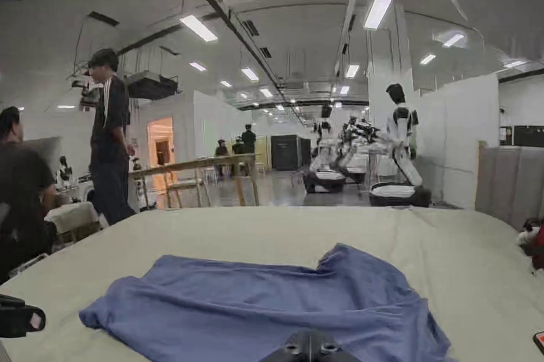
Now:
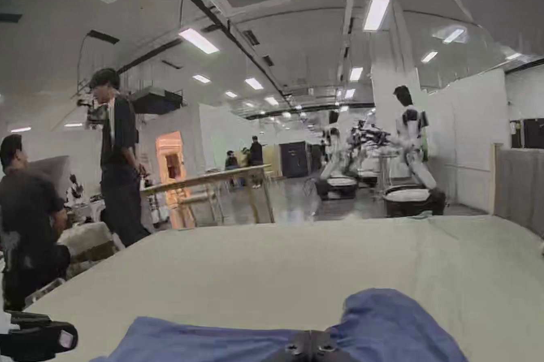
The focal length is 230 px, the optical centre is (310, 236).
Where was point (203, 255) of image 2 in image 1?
[188, 231]
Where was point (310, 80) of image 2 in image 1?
[306, 74]
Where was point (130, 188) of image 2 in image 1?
[119, 167]
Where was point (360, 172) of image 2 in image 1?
[348, 168]
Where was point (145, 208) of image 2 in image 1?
[132, 189]
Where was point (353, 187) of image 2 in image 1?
[340, 181]
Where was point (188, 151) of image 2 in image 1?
[179, 139]
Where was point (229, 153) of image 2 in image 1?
[220, 142]
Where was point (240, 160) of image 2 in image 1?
[231, 148]
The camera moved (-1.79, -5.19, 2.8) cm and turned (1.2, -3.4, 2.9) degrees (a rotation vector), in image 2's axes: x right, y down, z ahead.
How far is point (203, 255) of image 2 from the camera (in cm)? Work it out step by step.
Same point in image 1: (188, 231)
Lens distortion: too large to triangulate
Depth by eye ≈ 83.3 cm
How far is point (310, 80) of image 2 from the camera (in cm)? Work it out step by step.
Same point in image 1: (306, 74)
Lens distortion: too large to triangulate
Depth by eye ≈ 740.9 cm
